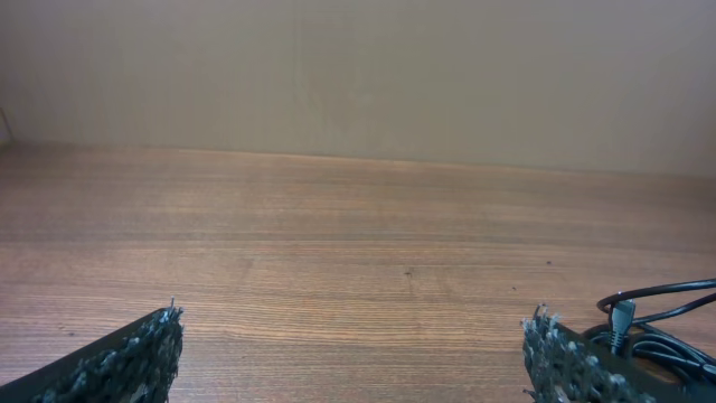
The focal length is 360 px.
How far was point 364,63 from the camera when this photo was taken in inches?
21.88

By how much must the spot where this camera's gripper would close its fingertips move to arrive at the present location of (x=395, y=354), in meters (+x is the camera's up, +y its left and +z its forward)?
(-0.088, -0.031, 0.195)

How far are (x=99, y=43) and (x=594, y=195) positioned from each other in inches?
31.07

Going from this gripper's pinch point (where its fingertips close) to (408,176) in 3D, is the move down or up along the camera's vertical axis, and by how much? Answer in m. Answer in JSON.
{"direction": "up", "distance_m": 0.075}

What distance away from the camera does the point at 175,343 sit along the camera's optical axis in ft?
0.304

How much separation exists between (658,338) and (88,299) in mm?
471

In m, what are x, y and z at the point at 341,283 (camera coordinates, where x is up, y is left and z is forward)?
(-0.080, 0.016, 0.356)

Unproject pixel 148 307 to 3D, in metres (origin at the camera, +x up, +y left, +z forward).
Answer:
(-0.091, 0.183, 0.313)

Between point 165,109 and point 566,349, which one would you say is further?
point 165,109

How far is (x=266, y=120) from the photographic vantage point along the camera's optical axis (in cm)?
59.8

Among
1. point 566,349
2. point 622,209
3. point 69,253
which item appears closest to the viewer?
point 566,349

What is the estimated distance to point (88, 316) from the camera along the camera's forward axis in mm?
300

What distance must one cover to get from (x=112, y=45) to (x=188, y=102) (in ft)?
0.418

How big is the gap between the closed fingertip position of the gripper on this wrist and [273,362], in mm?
211

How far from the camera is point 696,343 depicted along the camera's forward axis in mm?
321

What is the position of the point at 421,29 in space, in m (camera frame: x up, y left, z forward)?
(0.254, -0.092, 0.532)

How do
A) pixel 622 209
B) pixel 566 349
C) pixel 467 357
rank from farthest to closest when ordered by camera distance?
pixel 622 209
pixel 467 357
pixel 566 349

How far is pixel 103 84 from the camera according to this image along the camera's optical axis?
1.845ft

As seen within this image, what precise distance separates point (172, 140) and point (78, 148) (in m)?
0.144

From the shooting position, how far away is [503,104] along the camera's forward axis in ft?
1.937

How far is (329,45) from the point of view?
54.2 centimetres

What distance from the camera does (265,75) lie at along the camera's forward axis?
56.2 cm

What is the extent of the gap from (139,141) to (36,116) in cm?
16.1

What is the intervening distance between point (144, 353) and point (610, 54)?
2.274ft

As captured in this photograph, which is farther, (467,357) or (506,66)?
(506,66)

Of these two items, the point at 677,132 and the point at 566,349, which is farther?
the point at 677,132

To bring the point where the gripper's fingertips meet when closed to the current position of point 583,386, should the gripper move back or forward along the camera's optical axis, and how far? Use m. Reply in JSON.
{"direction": "back", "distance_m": 0.022}
